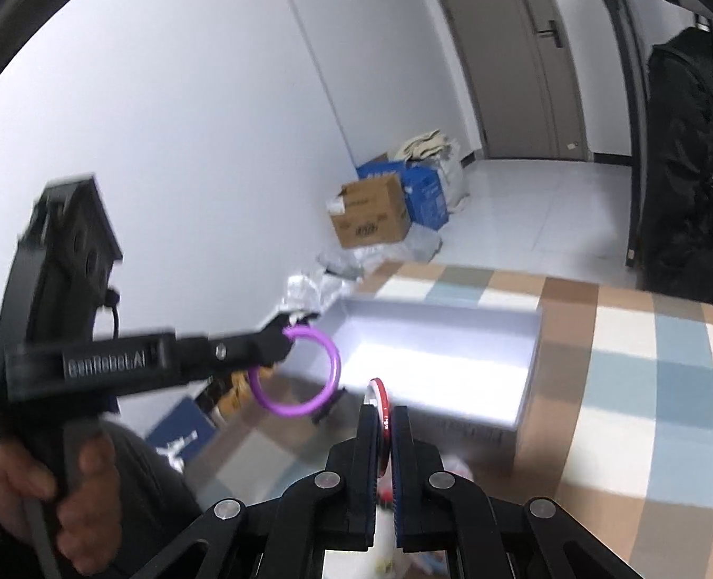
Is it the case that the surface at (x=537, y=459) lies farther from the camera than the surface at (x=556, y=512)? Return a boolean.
true
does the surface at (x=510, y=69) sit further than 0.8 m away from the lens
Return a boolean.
true
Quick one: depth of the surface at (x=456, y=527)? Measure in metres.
0.055 m
